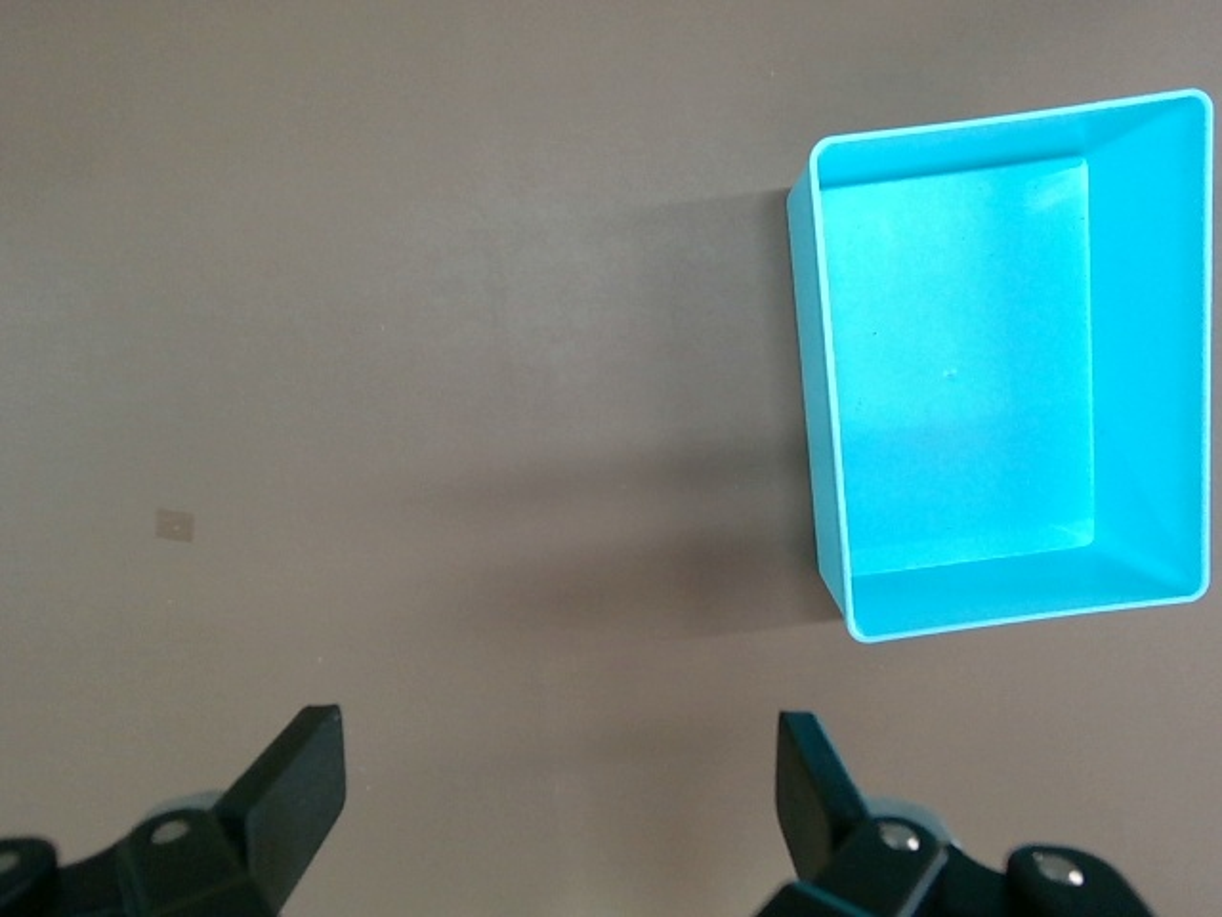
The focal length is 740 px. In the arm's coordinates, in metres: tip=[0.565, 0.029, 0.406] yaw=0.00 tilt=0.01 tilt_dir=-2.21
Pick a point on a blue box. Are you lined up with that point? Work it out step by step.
Blue box: at (827, 478)
Going straight down, the gripper lands at: (600, 473)
Error right in the image: about 0.159 m
Error up in the image: about 0.002 m
Image right, in the arm's axes = (cos(yaw), sin(yaw)) = (cos(0.00), sin(0.00)) = (1.000, 0.000)
Image up, in the arm's axes = (-sin(yaw), cos(yaw)) = (0.000, 1.000)
Move = error right * image right + error up * image up = 0.159 * (1.000, 0.000) + 0.002 * (0.000, 1.000) = (0.159, 0.002) m
Goal = tip + move = (0.565, 0.029) + (0.159, 0.002) = (0.724, 0.031) m
Distance to move = sqrt(0.159^2 + 0.002^2) = 0.159 m
Lined up (within 0.02 m)? 0.159 >= 0.02, so no
